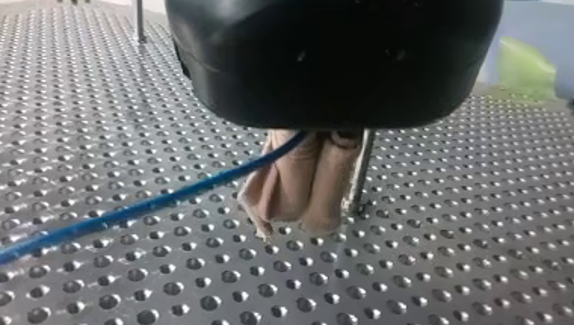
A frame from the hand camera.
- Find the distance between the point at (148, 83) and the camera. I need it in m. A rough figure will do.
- 0.45 meters.
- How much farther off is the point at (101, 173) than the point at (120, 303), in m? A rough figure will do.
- My estimate is 0.09 meters.
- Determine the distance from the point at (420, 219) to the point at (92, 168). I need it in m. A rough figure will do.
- Around 0.22 meters, point to point.
